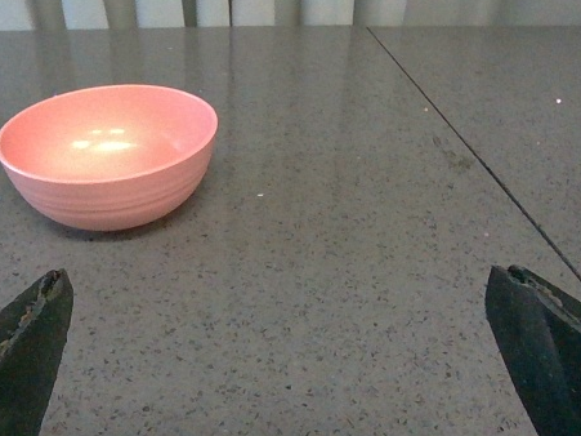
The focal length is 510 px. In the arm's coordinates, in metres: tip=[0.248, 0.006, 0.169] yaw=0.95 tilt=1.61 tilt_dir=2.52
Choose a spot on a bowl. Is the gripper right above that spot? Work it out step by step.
Bowl: at (108, 155)
Spot straight below the gripper: below the image
Offset right in the image ≈ -0.101 m
Offset up in the image ≈ 0.275 m
Image right, in the arm's axes = (cos(yaw), sin(yaw)) = (cos(0.95), sin(0.95)) = (0.582, 0.813)
Image up, in the arm's axes = (-sin(yaw), cos(yaw)) = (-0.813, 0.582)
Move = offset right × image right + offset up × image up = -0.101 × (0.582, 0.813) + 0.275 × (-0.813, 0.582) = (-0.282, 0.078) m
Goal = tip + move = (0.248, 0.006) + (-0.282, 0.078) = (-0.034, 0.084) m
Length of the move = √((-0.282)² + 0.078²) = 0.293 m
Lined up (within 0.02 m)? 0.293 ≥ 0.02, so no
